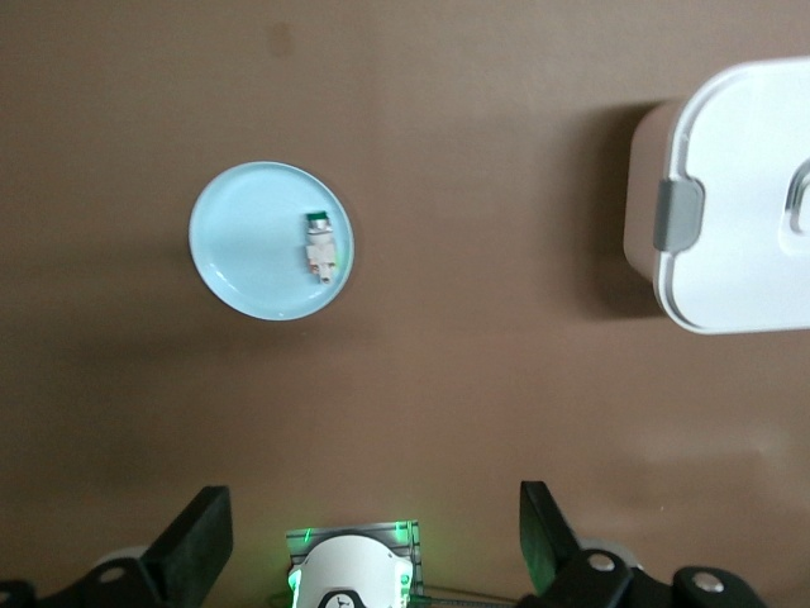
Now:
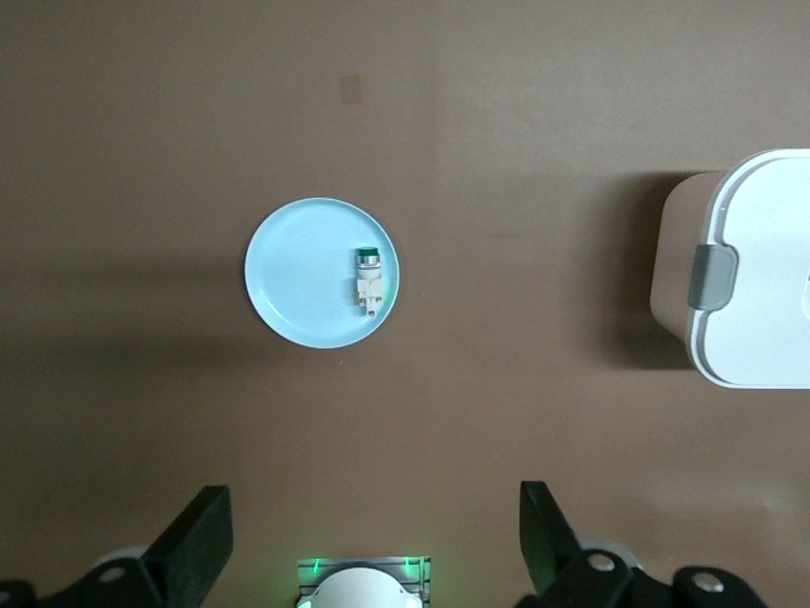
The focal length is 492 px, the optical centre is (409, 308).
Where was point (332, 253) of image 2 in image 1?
[281, 221]
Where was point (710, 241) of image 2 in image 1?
[673, 176]
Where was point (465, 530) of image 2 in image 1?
[449, 492]
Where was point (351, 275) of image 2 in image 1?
[302, 242]
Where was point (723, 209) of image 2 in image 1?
[684, 140]
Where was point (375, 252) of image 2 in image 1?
[323, 216]
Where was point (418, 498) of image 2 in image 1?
[398, 464]
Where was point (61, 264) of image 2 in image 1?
[4, 253]
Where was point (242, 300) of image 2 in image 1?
[194, 277]
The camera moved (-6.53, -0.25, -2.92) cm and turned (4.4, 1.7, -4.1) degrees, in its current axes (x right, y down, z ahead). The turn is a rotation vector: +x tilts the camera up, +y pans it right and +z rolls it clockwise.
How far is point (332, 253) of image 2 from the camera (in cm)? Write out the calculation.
In image 1: (281, 221)
Lens distortion: small
Without the rotation = (281, 221) rotated by (-4.4, -1.7, 4.1) degrees = (272, 250)
Disparity in x = 272 − 332 = -60 px
Pixels from centre = 272 − 409 = -137 px
Depth = (focal length × move right − pixels from centre × move ahead) / disparity = (492 × (-6.53) − (-137) × (-2.92)) / (-60) = (-3212.76 − 400.04) / (-60) = -3612.8 / (-60) = 60.2 cm
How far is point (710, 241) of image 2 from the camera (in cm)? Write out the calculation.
In image 1: (673, 176)
Lens distortion: small
Without the rotation = (673, 176) rotated by (-4.4, -1.7, 4.1) degrees = (658, 235)
Disparity in x = 658 − 710 = -52 px
Pixels from centre = 658 − 409 = 249 px
Depth = (focal length × move right − pixels from centre × move ahead) / disparity = (492 × (-6.53) − 249 × (-2.92)) / (-52) = (-3212.76 − (-727.08)) / (-52) = -2485.68 / (-52) = 47.8 cm
